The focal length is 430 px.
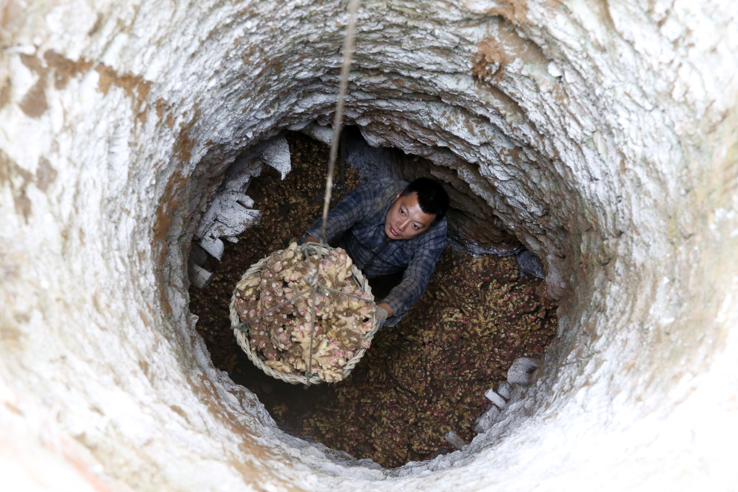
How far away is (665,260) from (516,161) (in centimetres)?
126

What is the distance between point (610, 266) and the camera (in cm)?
229

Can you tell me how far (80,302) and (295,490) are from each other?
109cm

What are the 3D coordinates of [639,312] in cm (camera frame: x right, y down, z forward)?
(122, 30, 192)

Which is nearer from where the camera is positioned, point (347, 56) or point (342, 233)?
point (347, 56)

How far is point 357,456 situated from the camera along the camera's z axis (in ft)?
11.5

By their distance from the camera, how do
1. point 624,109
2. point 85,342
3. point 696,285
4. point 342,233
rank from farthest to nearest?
point 342,233 → point 624,109 → point 696,285 → point 85,342

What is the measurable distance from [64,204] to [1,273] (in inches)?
12.5

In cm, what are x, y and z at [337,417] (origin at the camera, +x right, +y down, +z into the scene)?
(-28, 149, 368)

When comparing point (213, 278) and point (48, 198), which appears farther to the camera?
point (213, 278)

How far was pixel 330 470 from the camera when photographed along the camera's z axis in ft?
7.22

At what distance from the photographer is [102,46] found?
1521 mm

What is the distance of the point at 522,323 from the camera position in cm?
383

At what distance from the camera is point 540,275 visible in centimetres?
380

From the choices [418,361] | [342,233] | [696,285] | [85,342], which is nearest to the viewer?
[85,342]

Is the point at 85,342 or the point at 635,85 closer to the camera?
the point at 85,342

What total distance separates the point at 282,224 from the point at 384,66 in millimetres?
1756

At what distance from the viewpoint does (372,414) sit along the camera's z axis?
375 centimetres

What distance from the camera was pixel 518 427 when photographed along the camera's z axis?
2266 millimetres

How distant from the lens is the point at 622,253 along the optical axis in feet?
7.17

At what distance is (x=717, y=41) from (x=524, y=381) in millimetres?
2576

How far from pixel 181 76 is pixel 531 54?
5.84 feet

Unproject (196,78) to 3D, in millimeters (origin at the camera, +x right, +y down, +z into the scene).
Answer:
(-831, -803, 2047)
